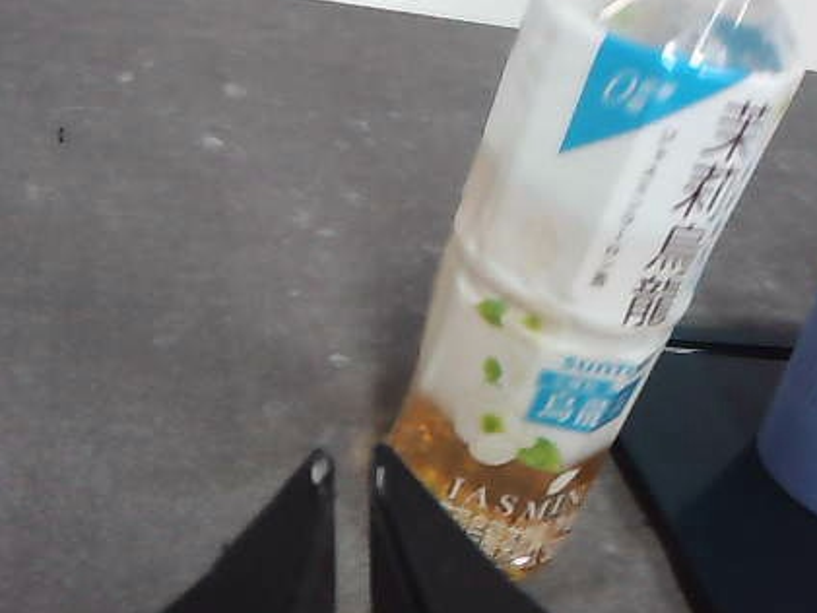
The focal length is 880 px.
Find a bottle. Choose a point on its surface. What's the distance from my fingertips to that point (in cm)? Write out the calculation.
Where the fingertips would meet: pixel (361, 475), depth ≈ 12.3 cm
Bottle: pixel (653, 72), depth ≈ 18.3 cm
Ahead = object depth - fingertip depth = 18.3 - 12.3 = 6.0 cm
Right of the fingertips ≈ 6.1 cm
Down from the fingertips ≈ -6.9 cm
Total distance = √(ahead² + right² + down²) = √(6.0² + 6.1² + (-6.9)²) = 11.0 cm
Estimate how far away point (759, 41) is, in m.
0.186
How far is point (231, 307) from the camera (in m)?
0.358
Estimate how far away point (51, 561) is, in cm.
24.7
